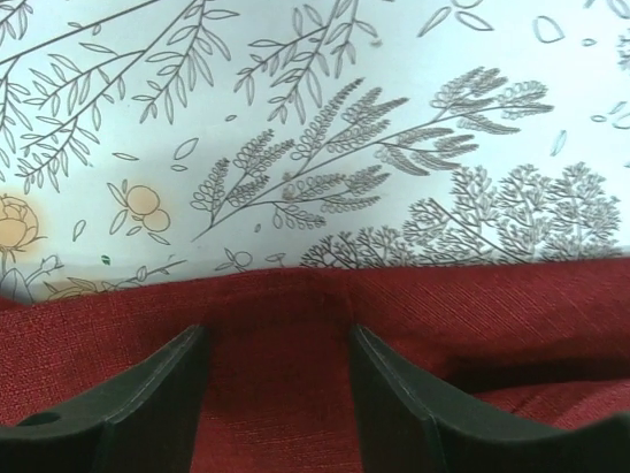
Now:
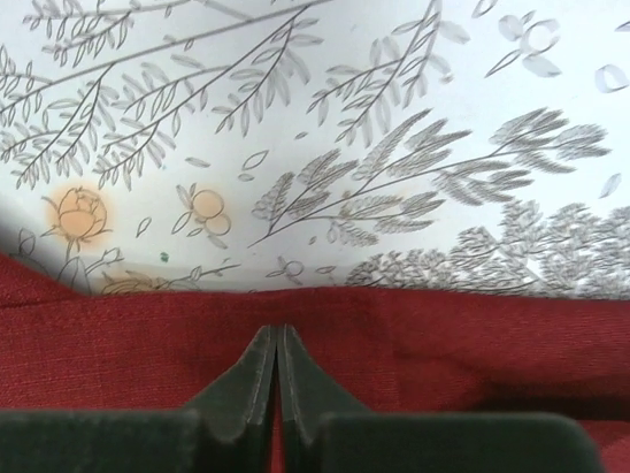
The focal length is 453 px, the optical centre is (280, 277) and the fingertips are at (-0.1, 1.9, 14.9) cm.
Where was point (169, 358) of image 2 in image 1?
[121, 361]
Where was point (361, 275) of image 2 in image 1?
[313, 259]
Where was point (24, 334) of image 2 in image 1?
out of view
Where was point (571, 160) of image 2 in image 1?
[515, 120]
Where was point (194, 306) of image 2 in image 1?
[143, 301]
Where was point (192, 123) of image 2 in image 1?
[113, 115]
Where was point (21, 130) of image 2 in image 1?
out of view
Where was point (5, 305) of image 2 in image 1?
out of view
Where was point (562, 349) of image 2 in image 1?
[526, 315]
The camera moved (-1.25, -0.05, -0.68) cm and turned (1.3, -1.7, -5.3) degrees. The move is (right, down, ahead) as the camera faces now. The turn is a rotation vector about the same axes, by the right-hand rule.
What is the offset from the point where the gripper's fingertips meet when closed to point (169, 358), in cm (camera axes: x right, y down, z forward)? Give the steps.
In image 1: (121, 361)
Lens distortion: small
With the camera's turn undone = (121, 361) rotated by (-1.3, 1.7, 5.3) degrees = (128, 356)
Shift in x = 128 - 169 = -41 px
Pixels from centre = 128 - 280 = -152 px
Depth = (focal length · move right - pixels from centre · move ahead) / shift = (453 · (-1.25) - (-152) · (-0.68)) / (-41) = (-566.25 - 103.36) / (-41) = -669.61 / (-41) = 16.3 cm
Right of the camera = (x - centre x) · depth / focal length = (169 - 280) · 16.3 / 453 = -4.0 cm
Down from the camera = (y - centre y) · depth / focal length = (358 - 277) · 16.3 / 453 = 2.9 cm
From the fingertips = (right, down, depth) - fingertips = (-4.0, 2.9, 16.3) - (-0.1, 1.9, 14.9) = (-3.9, 1.0, 1.4) cm
Would the fingertips close on that exact spot? maybe
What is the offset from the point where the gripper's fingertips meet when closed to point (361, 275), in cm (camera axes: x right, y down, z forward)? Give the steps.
In image 1: (313, 259)
Lens distortion: small
With the camera's turn undone = (313, 259) rotated by (-1.3, 1.7, 5.3) degrees = (328, 273)
Shift in x = 328 - 361 = -33 px
Pixels from centre = 328 - 280 = 48 px
Depth = (focal length · move right - pixels from centre · move ahead) / shift = (453 · (-1.25) - 48 · (-0.68)) / (-33) = (-566.25 - (-32.64)) / (-33) = -533.61 / (-33) = 16.2 cm
Right of the camera = (x - centre x) · depth / focal length = (361 - 280) · 16.2 / 453 = 2.9 cm
Down from the camera = (y - centre y) · depth / focal length = (275 - 277) · 16.2 / 453 = -0.1 cm
From the fingertips = (right, down, depth) - fingertips = (2.9, -0.1, 16.2) - (-0.1, 1.9, 14.9) = (3.0, -2.0, 1.3) cm
Would the fingertips close on that exact spot? no
